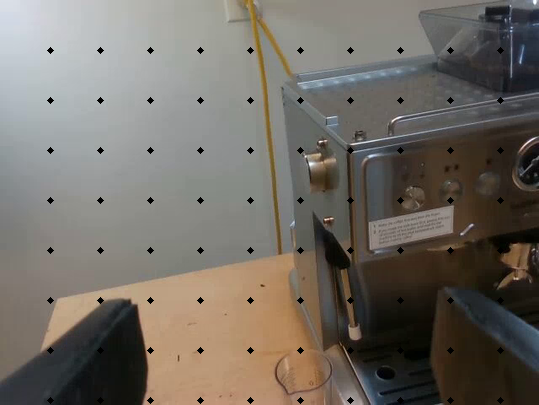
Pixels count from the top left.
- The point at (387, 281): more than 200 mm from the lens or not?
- Yes
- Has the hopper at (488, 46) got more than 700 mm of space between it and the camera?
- No
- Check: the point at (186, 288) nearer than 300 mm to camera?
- No
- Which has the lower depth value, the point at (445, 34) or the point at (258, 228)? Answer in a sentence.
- From the camera's viewpoint, the closer of the point at (445, 34) and the point at (258, 228) is the point at (445, 34).
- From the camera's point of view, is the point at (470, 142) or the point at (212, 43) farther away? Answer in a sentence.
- Between the point at (212, 43) and the point at (470, 142), the more distant from the lens is the point at (212, 43).
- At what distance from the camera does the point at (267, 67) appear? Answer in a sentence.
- Along the camera's viewing axis, the point at (267, 67) is 1244 mm out.
